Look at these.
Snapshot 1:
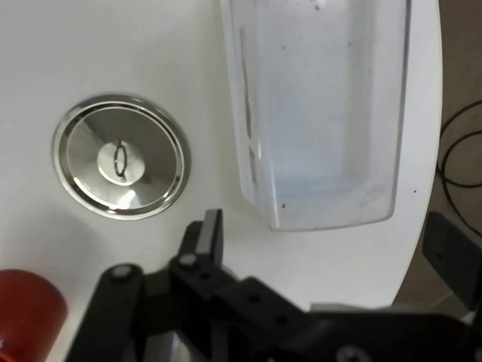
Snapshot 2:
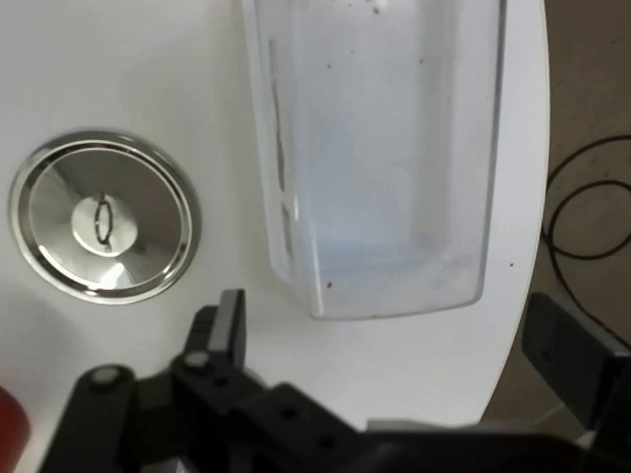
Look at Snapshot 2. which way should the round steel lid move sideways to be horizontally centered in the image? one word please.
right

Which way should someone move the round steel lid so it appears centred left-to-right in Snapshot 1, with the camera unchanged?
right

